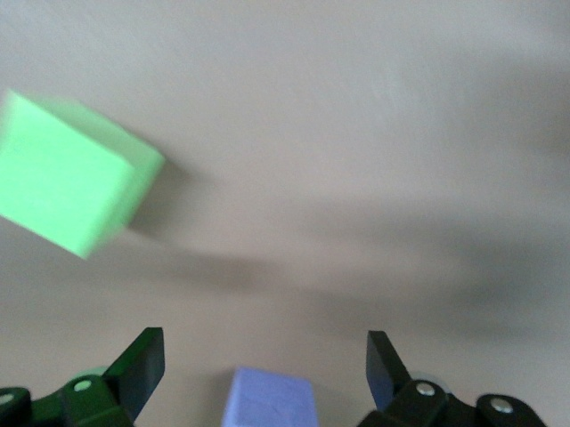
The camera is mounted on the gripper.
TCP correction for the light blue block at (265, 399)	0.6 cm to the left, 7.8 cm down
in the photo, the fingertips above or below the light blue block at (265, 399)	above
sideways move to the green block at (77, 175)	9.5 cm to the left
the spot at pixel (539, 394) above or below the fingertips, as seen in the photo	below
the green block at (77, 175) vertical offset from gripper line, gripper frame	8.2 cm up
